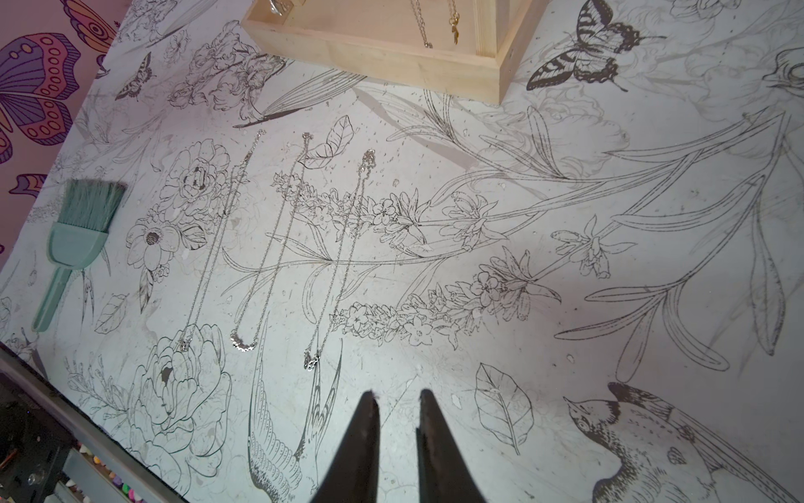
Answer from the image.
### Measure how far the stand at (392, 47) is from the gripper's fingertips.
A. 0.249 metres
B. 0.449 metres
A.

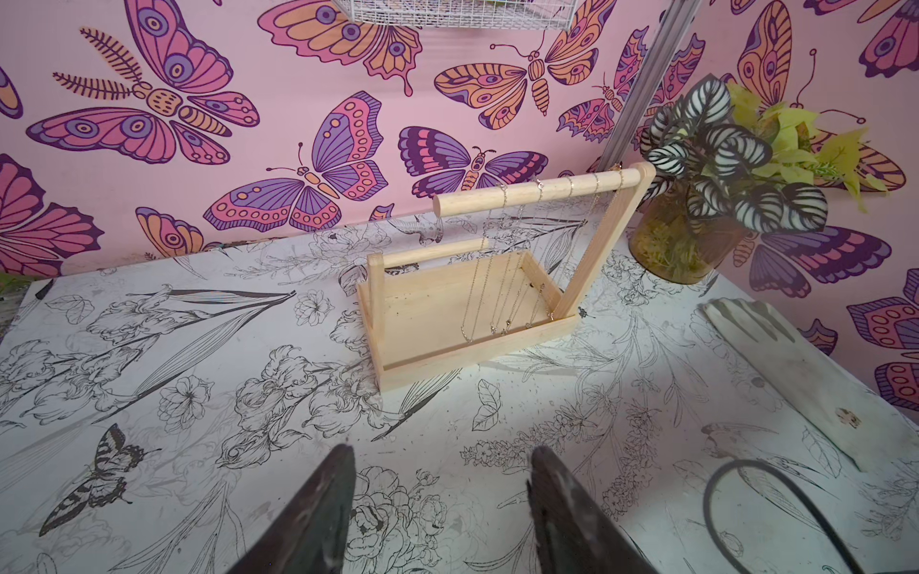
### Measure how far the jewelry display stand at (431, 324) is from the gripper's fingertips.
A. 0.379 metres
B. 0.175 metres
A.

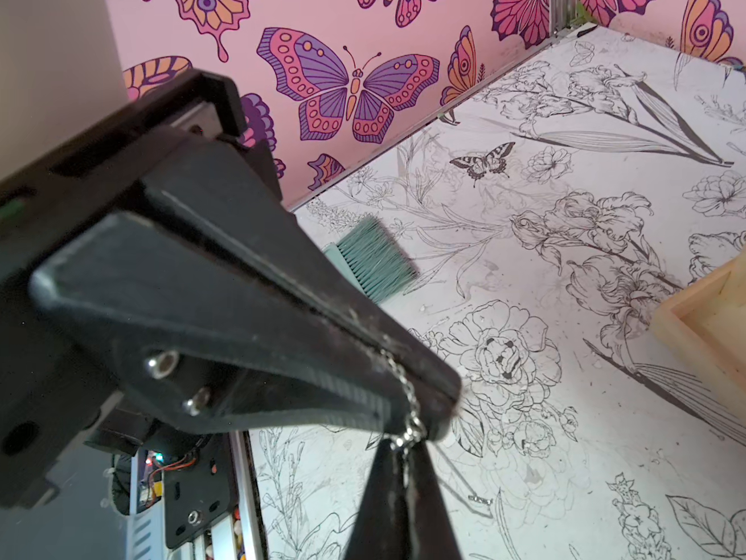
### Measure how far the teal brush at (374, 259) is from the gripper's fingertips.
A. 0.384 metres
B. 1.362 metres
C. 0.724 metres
A.

